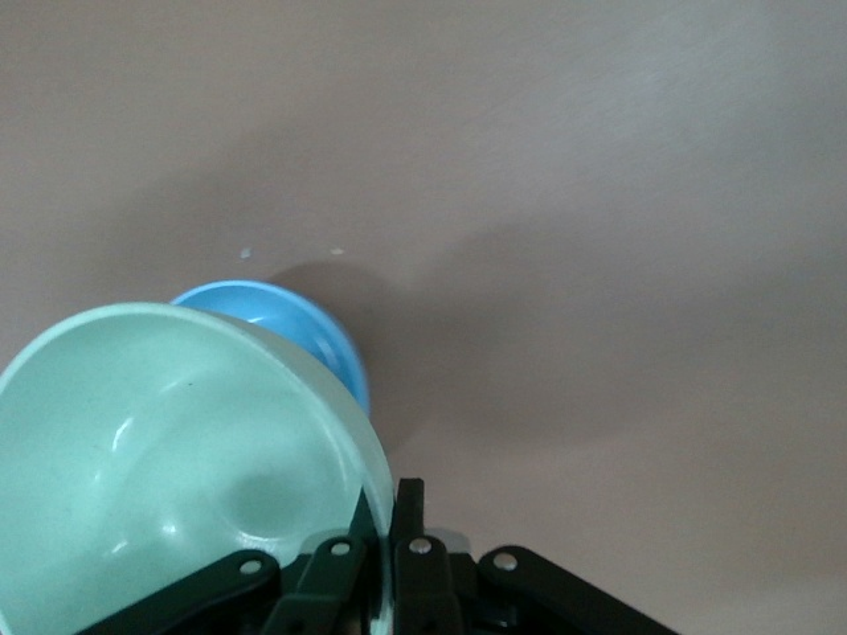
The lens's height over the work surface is 292 millimetres.
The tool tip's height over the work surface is 145 millimetres.
